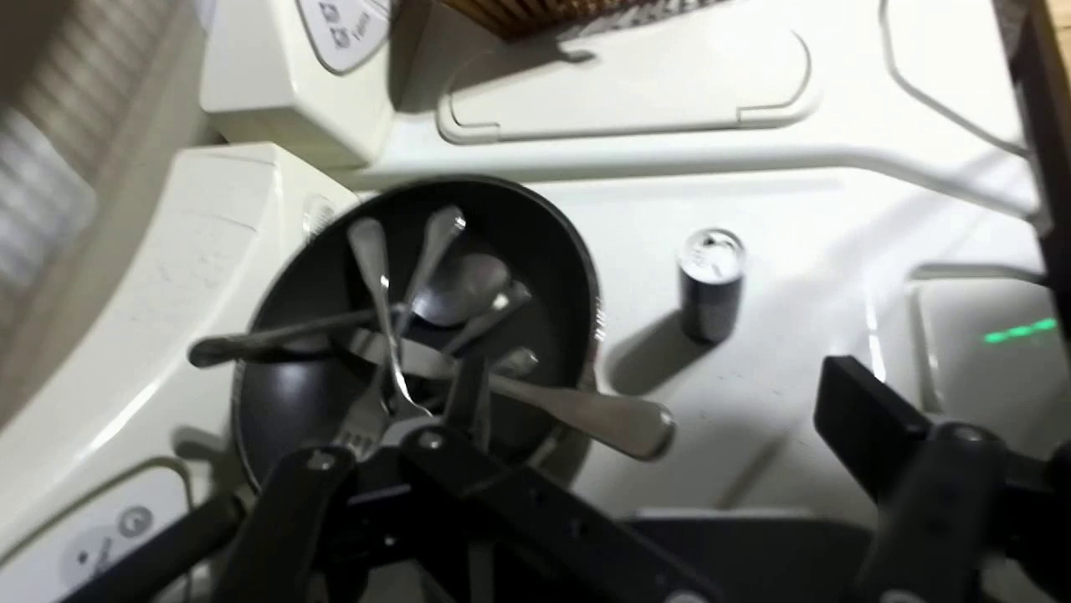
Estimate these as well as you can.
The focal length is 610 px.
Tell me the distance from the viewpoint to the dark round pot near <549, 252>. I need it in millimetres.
326 millimetres
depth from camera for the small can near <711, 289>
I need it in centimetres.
35 centimetres
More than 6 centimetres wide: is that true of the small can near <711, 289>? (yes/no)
No
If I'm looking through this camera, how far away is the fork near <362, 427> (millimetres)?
325 millimetres
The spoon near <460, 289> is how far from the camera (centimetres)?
34 centimetres
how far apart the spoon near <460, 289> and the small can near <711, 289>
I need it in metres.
0.14 metres
